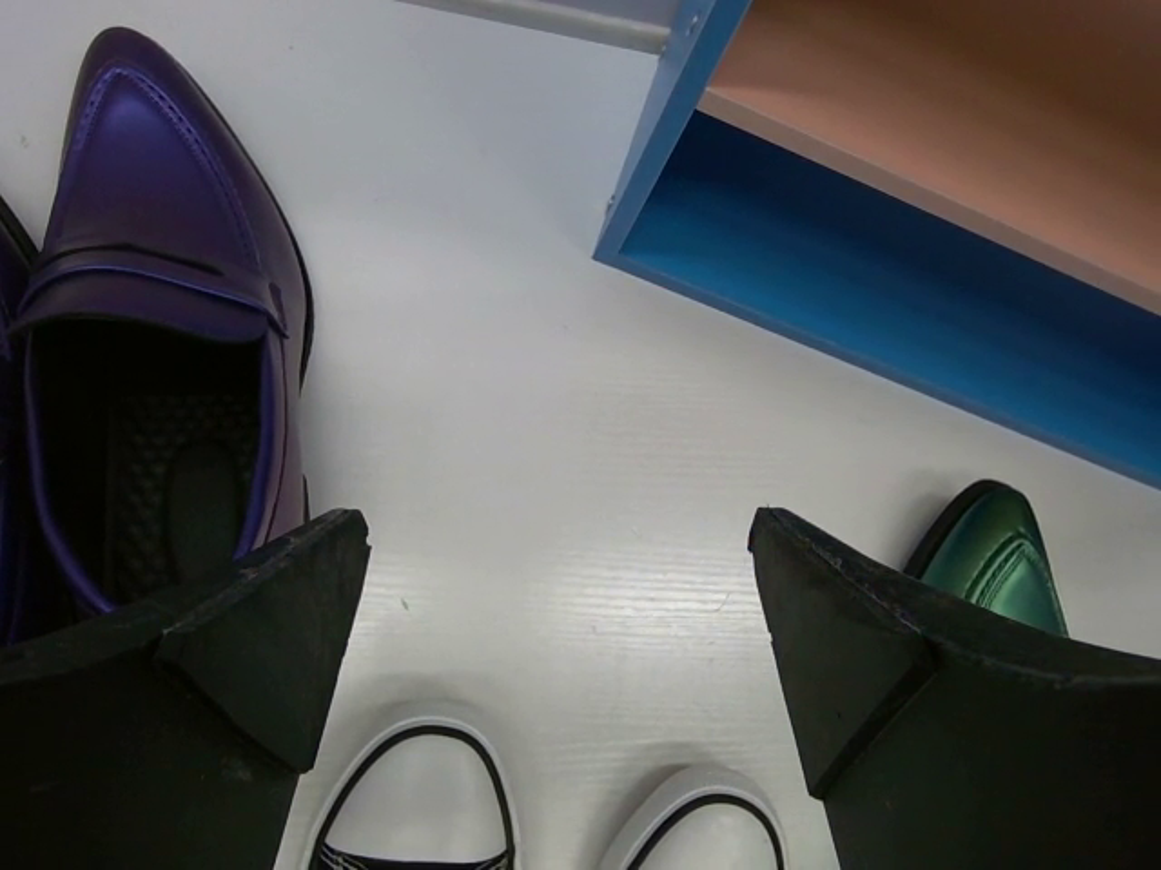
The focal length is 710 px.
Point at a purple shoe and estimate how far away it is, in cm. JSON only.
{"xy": [164, 321], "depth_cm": 25.5}
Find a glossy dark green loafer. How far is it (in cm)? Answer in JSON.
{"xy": [982, 553], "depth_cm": 36.2}
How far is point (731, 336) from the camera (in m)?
0.419
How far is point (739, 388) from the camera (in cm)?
41.0
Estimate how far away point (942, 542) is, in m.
0.378
